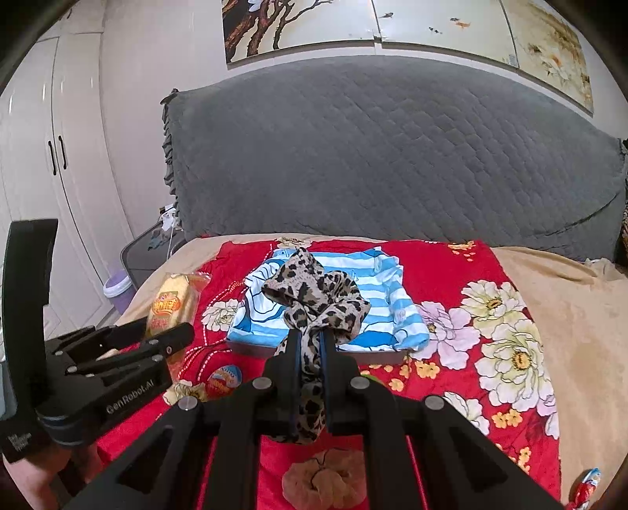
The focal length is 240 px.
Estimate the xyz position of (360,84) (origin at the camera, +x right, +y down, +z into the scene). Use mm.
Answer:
(141, -552, 531)

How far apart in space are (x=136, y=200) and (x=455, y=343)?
173.9 centimetres

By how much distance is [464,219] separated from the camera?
63.4 centimetres

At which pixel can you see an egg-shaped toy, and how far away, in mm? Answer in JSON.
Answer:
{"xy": [224, 378], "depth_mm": 330}

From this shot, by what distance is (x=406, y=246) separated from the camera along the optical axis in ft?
2.025

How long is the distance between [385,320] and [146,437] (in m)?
0.424

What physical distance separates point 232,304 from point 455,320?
45.9 centimetres

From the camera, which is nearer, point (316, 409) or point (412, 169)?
point (316, 409)

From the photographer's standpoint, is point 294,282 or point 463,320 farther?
point 463,320

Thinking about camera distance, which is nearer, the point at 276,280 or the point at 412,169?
the point at 276,280

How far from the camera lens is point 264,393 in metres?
0.070

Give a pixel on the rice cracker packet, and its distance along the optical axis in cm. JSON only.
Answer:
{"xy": [172, 301], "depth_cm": 17.7}

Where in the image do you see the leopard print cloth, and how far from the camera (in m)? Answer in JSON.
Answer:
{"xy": [314, 299], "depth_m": 0.128}

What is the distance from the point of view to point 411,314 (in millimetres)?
359

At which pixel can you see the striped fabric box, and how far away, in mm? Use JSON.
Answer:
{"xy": [384, 309], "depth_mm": 446}

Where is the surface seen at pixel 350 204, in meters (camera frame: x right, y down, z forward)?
(0.115, -0.212, 0.708)

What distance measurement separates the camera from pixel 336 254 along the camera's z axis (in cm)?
54.1

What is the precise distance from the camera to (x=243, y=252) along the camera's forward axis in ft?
2.232

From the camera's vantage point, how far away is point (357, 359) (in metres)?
0.355

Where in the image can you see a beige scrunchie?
[326, 482]

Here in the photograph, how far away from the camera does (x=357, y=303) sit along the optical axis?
13.4 centimetres
